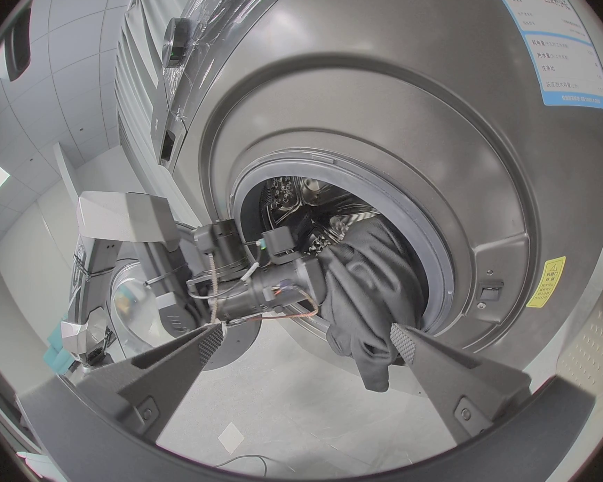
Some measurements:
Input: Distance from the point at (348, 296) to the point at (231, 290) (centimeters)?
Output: 13.4 cm
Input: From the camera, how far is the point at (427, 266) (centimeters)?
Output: 13.0 cm
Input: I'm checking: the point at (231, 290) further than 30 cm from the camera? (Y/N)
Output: N
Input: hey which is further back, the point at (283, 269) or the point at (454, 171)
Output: The point at (283, 269)
